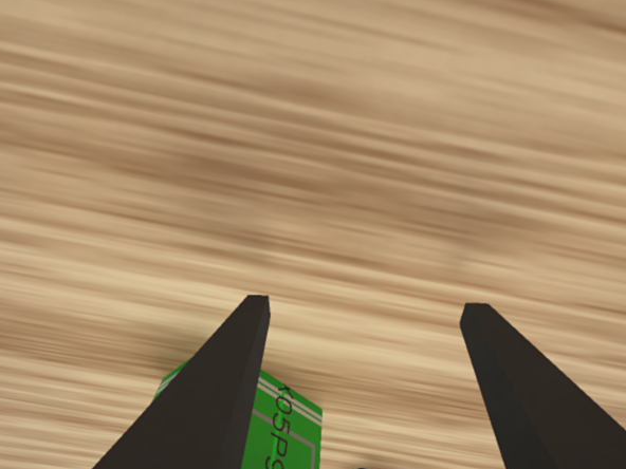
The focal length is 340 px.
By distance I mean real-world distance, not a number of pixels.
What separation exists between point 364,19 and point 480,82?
0.114ft

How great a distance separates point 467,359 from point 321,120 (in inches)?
4.69

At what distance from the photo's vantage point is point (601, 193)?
10.4 centimetres

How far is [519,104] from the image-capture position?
0.092 metres

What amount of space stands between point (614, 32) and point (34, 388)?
27.1 cm

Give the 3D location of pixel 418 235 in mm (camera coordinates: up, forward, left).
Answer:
(0, 116, -36)

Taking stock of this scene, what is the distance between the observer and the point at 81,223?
124 millimetres

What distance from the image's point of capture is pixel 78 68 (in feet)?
0.314

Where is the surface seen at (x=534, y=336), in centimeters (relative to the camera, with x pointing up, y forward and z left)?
(-4.1, 13.8, -9.0)

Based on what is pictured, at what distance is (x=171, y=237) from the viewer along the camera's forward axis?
0.124 meters

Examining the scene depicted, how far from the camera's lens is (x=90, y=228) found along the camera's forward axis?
12.5 cm

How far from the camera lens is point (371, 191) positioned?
109mm

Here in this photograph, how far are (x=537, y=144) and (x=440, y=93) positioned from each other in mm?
33

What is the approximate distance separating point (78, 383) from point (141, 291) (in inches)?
3.22

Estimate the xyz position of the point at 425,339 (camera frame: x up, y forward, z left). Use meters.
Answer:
(-0.044, 0.143, -0.047)

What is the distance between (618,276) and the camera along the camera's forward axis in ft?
0.391

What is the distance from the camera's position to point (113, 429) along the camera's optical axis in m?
0.200

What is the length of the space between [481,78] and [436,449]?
0.189 m
